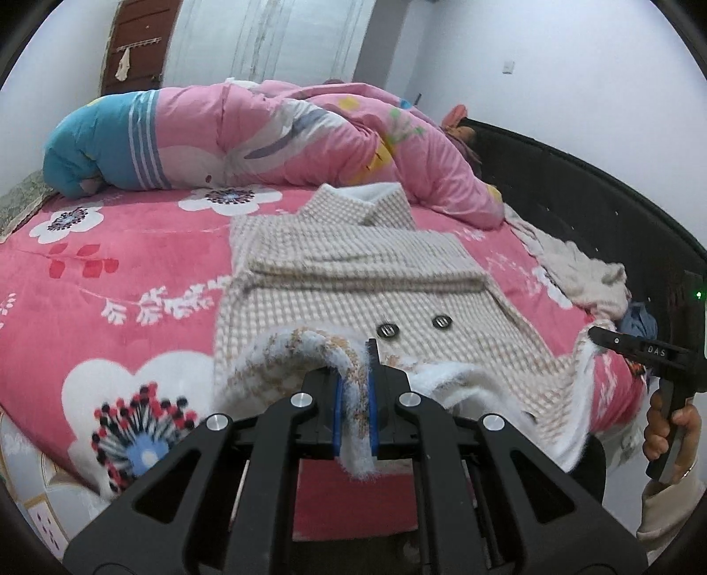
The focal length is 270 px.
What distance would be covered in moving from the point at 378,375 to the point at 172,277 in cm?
34.8

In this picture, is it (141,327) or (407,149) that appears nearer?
(141,327)

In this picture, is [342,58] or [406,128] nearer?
[406,128]

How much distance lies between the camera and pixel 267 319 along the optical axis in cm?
30.1

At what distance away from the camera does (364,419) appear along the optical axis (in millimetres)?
91

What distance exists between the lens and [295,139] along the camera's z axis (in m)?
0.629

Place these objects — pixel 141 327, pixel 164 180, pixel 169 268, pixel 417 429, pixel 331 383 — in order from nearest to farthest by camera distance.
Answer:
pixel 417 429 < pixel 331 383 < pixel 141 327 < pixel 169 268 < pixel 164 180

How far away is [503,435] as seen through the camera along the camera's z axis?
0.062 meters

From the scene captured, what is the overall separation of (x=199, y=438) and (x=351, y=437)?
0.179 ft

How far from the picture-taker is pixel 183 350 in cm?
23.1

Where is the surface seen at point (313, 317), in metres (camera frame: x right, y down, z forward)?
(-0.053, 0.036, 0.328)

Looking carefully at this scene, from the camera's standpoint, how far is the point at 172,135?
1.483 feet

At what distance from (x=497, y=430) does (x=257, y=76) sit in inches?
95.50

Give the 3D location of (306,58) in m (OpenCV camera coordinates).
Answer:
(-0.398, -1.829, 1.576)

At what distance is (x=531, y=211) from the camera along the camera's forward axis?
955mm

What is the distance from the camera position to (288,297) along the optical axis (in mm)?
346

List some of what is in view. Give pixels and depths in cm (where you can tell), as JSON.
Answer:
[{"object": "beige-and-white houndstooth knit coat", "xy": [354, 283], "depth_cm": 39.1}, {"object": "pink floral fleece bedspread", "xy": [133, 248]}]

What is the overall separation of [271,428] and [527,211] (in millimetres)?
1240
